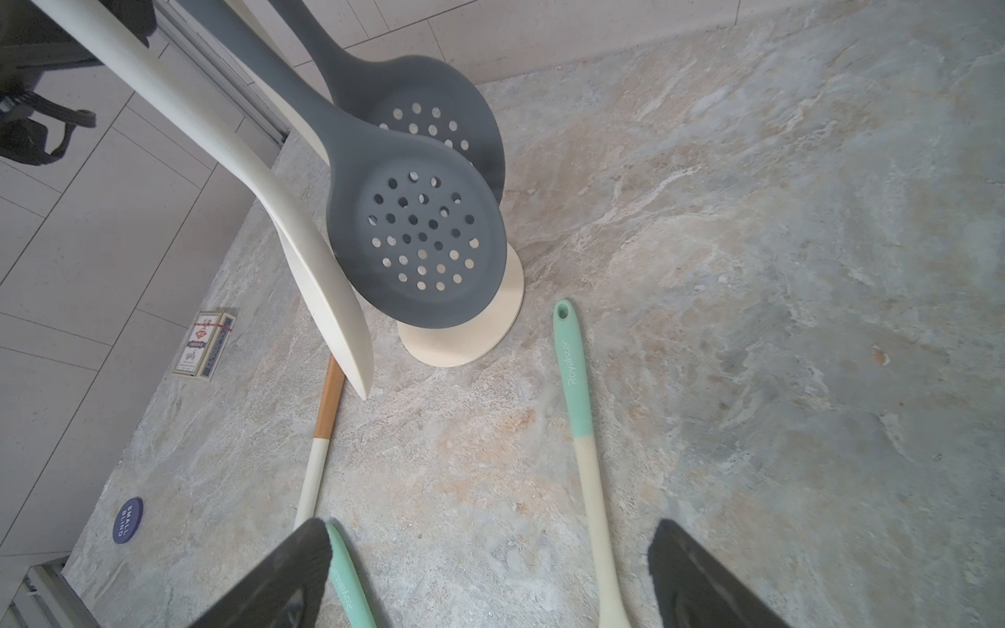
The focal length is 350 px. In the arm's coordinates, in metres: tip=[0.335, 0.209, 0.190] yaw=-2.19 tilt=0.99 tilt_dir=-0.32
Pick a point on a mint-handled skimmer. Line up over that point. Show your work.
Mint-handled skimmer: at (563, 317)
Where the gripper would land: (590, 528)
Gap right in the image ≈ -0.005 m
Gap up in the image ≈ 0.147 m
Image right, in the arm's axes = (cos(yaw), sin(yaw)) = (cos(-2.19), sin(-2.19)) = (-0.580, -0.814)
Image up, in the arm's axes = (-sin(yaw), cos(yaw)) = (0.814, -0.580)
Move = gap right × image right + gap up × image up = -0.005 × (-0.580, -0.814) + 0.147 × (0.814, -0.580) = (0.123, -0.081) m
New position = tip + move = (0.335, 0.209) + (0.123, -0.081) = (0.458, 0.128) m
Distance to move = √(0.123² + (-0.081)²) = 0.147 m
Lined up before moving (within 0.02 m)? 0.147 ≥ 0.02, so no
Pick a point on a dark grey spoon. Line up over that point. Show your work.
Dark grey spoon: at (416, 234)
Where the gripper would land: (590, 528)
Gap right in the image ≈ -0.064 m
Gap up in the image ≈ 0.146 m
Image right, in the arm's axes = (cos(yaw), sin(yaw)) = (cos(-2.19), sin(-2.19)) = (-0.580, -0.814)
Image up, in the arm's axes = (-sin(yaw), cos(yaw)) = (0.814, -0.580)
Move = gap right × image right + gap up × image up = -0.064 × (-0.580, -0.814) + 0.146 × (0.814, -0.580) = (0.156, -0.033) m
New position = tip + move = (0.335, 0.209) + (0.156, -0.033) = (0.491, 0.176) m
Distance to move = √(0.156² + (-0.033)²) = 0.159 m
Lined up before moving (within 0.02 m)? 0.159 ≥ 0.02, so no
